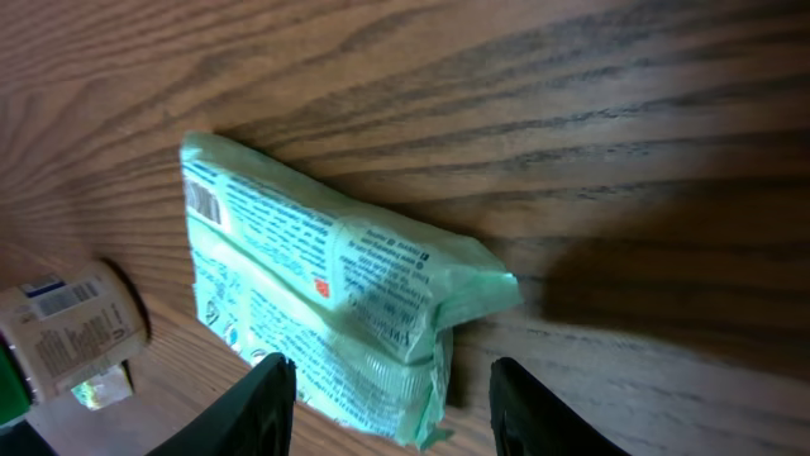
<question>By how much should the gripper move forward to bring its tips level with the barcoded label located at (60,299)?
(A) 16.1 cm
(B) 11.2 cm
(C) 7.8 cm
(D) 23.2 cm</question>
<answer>B</answer>
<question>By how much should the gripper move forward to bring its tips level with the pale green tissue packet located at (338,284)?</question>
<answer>1.5 cm</answer>
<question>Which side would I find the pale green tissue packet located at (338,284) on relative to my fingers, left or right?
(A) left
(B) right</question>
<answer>A</answer>
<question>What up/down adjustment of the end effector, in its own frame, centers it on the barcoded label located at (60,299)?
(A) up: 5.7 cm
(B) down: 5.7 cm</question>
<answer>B</answer>
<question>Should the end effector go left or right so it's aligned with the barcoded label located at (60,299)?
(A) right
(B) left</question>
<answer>B</answer>
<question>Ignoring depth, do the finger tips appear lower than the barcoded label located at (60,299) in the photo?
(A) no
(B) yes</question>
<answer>B</answer>
